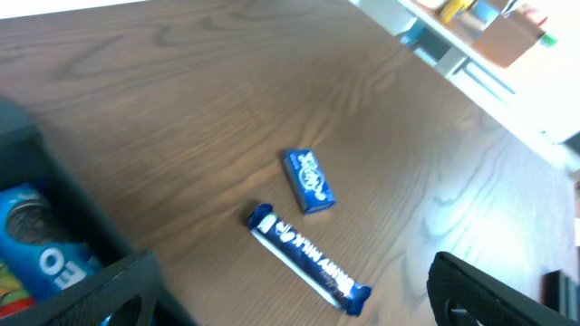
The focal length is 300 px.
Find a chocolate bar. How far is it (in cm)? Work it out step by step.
Position in the image: (347, 293)
Edges: (252, 214), (363, 306)
Apparent span = √((363 − 252)² + (306 − 214)²) = 144 px
Actual span ≈ 14.2 cm
Distance = focal length × actual span ÷ apparent span = 300 × 14.2 ÷ 144 = 29.6 cm
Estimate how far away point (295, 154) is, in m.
0.361
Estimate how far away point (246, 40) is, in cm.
49.9
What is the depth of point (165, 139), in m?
0.332
